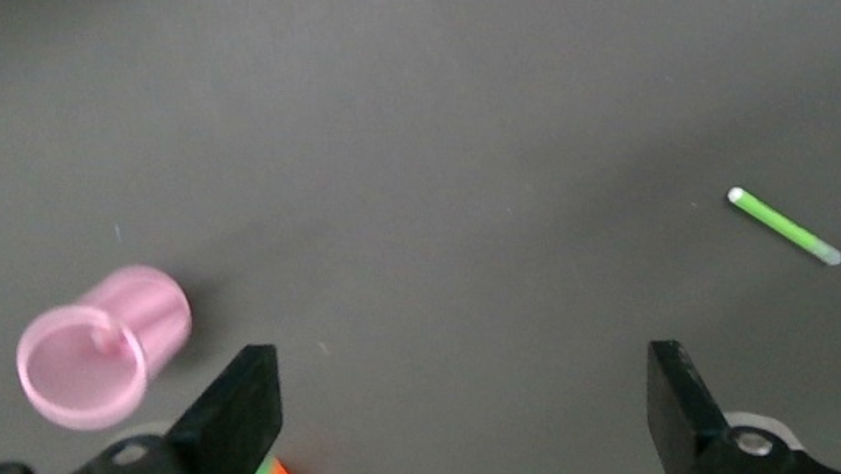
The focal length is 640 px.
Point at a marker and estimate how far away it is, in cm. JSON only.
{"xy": [759, 210], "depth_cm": 59.7}
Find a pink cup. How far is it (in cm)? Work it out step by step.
Location: (90, 356)
Edge pixels: (79, 300), (139, 402)
Apparent size = √((139 − 79)² + (402 − 300)²) = 118 px
Actual size ≈ 9.2 cm
Distance = focal length × actual size ÷ apparent size = 640 × 9.2 ÷ 118 = 49.9 cm
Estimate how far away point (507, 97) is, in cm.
57.4
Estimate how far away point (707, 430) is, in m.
0.114
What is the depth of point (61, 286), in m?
0.564
